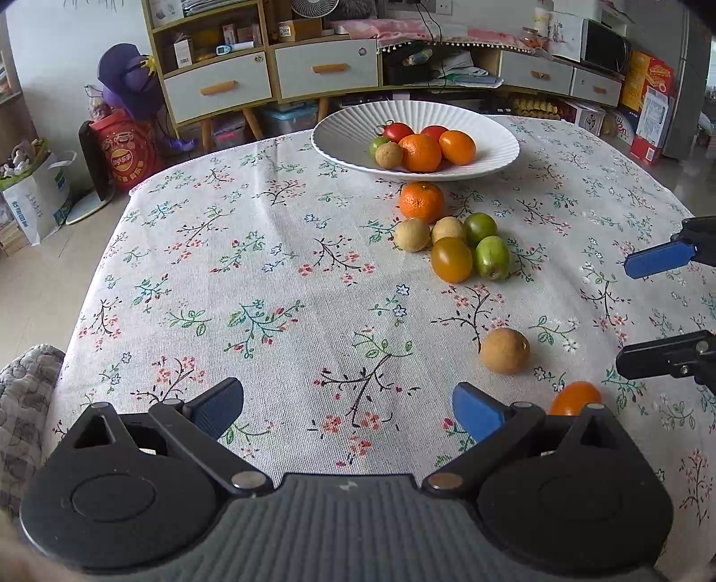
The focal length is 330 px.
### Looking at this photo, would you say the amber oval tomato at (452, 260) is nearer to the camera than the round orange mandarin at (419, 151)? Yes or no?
yes

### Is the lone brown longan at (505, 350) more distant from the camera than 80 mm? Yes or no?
yes

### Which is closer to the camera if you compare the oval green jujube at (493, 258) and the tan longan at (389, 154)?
Pretty sure it's the oval green jujube.

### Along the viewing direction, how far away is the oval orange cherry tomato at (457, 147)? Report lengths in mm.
Around 275 mm.

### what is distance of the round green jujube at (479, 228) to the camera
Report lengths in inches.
9.0 in or so.

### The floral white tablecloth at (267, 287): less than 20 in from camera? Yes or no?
yes

